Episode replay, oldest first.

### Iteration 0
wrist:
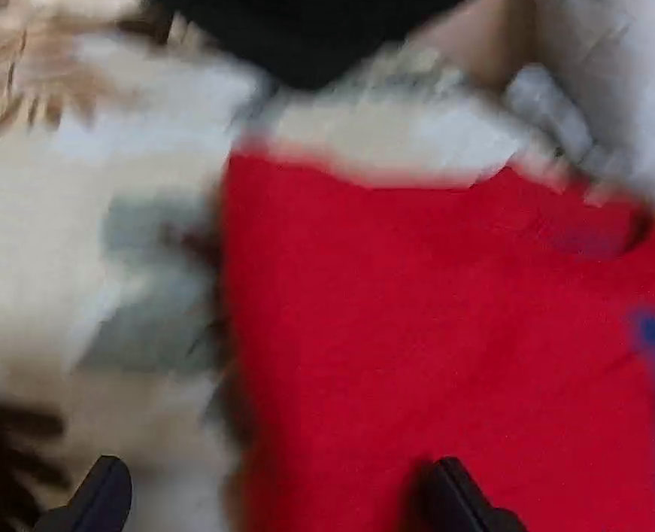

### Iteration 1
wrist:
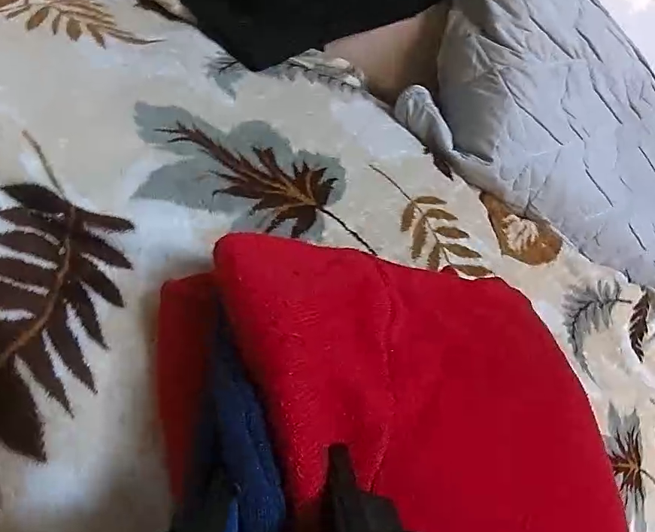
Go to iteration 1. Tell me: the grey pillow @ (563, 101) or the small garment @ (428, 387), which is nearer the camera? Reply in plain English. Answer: The small garment is nearer the lens.
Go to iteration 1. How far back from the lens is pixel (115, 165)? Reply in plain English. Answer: Pixel (115, 165) sits about 19.5 centimetres away.
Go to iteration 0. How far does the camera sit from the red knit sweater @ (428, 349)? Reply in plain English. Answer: Around 14.2 centimetres.
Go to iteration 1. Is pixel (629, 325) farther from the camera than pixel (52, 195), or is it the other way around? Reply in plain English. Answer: Pixel (629, 325) is further away.
